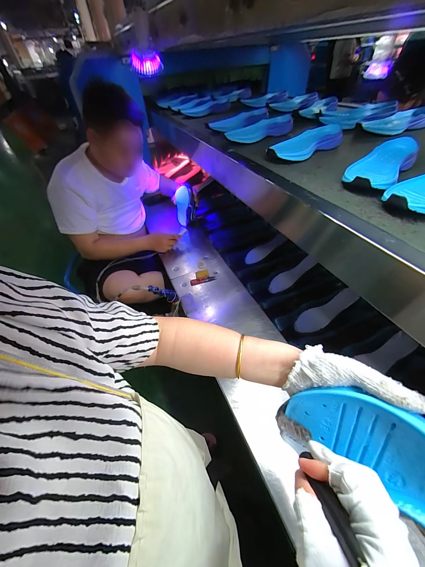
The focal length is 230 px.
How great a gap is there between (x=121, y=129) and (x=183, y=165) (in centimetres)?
119.9

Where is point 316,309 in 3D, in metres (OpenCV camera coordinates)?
(0.355, 0.087, 0.786)

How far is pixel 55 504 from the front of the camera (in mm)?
153

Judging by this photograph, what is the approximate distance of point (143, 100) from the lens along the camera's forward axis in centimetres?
134.4

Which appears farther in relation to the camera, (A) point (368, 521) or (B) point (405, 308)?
(B) point (405, 308)

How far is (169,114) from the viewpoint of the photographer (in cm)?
126.1

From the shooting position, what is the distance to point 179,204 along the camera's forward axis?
1.098 m

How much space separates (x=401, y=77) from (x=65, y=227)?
1.585 meters

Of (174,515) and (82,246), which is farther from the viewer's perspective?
(82,246)

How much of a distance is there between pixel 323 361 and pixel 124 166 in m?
0.950

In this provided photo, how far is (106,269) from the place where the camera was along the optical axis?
106.4 cm

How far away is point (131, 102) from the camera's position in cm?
80.2

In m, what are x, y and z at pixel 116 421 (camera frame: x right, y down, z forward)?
(-0.079, 0.113, 0.189)

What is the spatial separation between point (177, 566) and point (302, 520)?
98 millimetres

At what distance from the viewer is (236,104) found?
1.383 meters

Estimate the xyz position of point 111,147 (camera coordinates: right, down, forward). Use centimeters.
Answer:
(-37.1, -50.1, 84.9)

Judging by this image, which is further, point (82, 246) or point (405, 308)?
point (82, 246)

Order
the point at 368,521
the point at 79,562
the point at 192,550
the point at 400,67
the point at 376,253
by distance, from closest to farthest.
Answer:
1. the point at 79,562
2. the point at 368,521
3. the point at 192,550
4. the point at 376,253
5. the point at 400,67

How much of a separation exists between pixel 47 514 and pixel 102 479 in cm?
3.3

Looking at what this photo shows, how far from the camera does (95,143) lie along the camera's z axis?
0.872 m

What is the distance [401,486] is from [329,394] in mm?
91

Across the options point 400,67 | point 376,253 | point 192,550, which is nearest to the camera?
point 192,550

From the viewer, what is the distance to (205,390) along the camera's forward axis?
0.929 metres
